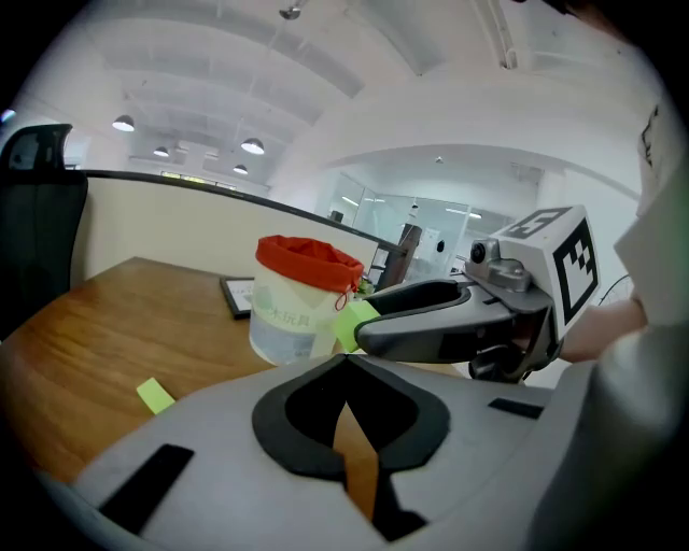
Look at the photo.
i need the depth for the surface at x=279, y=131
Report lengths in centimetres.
Somewhere near 340 cm.
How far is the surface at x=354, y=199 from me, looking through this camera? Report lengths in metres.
3.87 m.
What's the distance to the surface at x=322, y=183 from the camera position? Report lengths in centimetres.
Looks like 318 cm.
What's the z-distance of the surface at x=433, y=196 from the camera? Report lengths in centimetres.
I'd say 305 cm.
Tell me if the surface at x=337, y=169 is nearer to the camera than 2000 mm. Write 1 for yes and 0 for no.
0
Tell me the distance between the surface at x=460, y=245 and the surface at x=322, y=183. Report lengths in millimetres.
Roughly 3114 mm.
